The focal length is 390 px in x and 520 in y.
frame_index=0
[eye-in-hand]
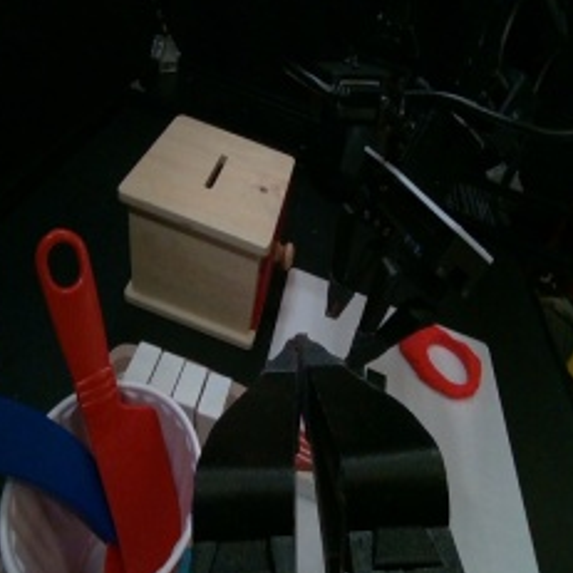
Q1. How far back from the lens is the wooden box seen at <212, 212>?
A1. 14.8 inches.

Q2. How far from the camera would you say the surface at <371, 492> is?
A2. 2.8 inches.

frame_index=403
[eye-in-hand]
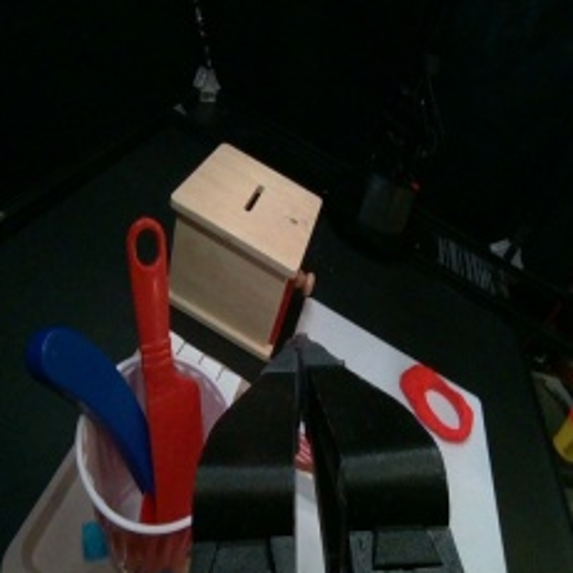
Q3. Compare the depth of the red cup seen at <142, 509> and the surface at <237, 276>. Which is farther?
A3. The surface at <237, 276>.

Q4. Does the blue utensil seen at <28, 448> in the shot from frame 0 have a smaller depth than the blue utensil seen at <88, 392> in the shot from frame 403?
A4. Yes.

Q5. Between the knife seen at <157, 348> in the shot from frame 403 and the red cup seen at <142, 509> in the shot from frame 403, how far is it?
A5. 3.5 inches.

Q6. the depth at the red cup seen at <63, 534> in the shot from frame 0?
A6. 8.9 inches.

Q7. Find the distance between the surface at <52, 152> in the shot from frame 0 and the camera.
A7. 21.7 inches.

